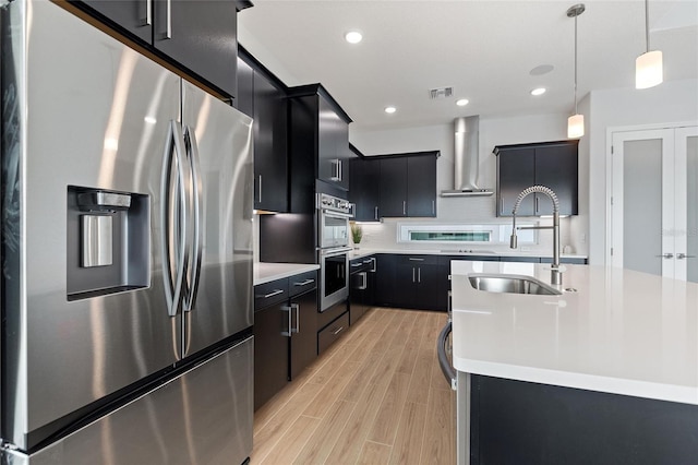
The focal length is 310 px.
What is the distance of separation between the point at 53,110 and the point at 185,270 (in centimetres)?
55

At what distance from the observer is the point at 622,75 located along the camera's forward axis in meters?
3.31

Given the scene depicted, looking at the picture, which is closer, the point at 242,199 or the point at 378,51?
the point at 242,199

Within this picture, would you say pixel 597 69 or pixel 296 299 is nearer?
pixel 296 299

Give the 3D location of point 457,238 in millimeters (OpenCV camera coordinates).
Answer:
(1742, 96, 4949)

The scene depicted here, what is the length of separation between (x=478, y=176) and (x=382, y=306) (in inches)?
97.8

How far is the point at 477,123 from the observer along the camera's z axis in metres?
4.62

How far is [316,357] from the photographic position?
2715mm

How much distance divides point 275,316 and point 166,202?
123 cm

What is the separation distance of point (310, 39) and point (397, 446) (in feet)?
10.2

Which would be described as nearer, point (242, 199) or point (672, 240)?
point (242, 199)

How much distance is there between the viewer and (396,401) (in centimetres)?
216

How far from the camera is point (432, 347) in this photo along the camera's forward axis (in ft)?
10.3

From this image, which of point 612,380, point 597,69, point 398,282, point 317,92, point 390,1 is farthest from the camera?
point 398,282

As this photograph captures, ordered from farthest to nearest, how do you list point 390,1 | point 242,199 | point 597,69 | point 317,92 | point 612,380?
point 597,69, point 317,92, point 390,1, point 242,199, point 612,380

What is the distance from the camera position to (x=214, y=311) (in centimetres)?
127

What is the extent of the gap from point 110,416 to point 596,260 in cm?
465

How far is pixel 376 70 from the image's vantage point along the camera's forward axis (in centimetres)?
323

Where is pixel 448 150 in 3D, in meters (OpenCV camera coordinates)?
(1.61, -1.33, 4.96)

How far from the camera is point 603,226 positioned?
3.70 m

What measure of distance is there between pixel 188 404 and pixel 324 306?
5.61 feet

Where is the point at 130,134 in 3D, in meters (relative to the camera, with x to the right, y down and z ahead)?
(-0.66, -0.29, 0.93)

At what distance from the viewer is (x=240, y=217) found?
142cm
